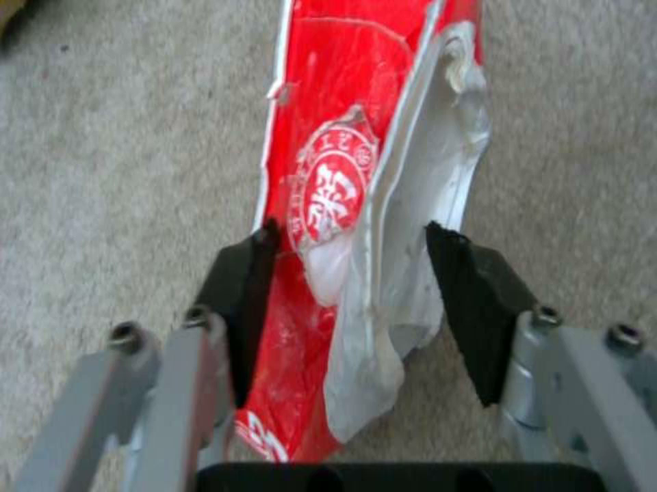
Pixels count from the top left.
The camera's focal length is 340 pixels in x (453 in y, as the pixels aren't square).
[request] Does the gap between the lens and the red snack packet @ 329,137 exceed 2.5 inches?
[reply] Yes.
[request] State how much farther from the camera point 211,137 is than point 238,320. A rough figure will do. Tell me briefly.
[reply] Something like 3 inches.
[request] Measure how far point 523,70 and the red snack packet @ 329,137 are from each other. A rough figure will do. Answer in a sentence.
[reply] The distance is about 3 inches.
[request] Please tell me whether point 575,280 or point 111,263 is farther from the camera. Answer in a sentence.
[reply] It's point 111,263.
